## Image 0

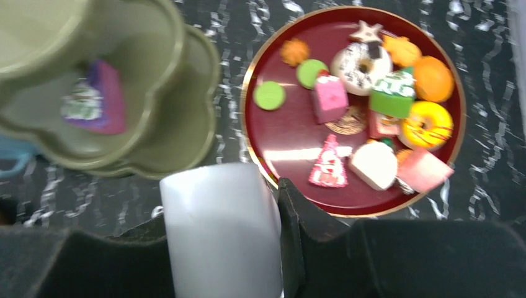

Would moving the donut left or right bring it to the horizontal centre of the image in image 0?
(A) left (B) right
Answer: A
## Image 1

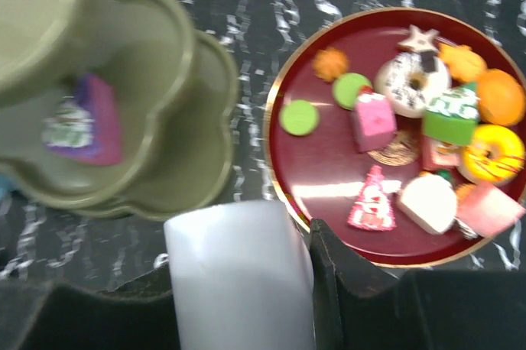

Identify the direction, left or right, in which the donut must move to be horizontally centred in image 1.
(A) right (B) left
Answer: B
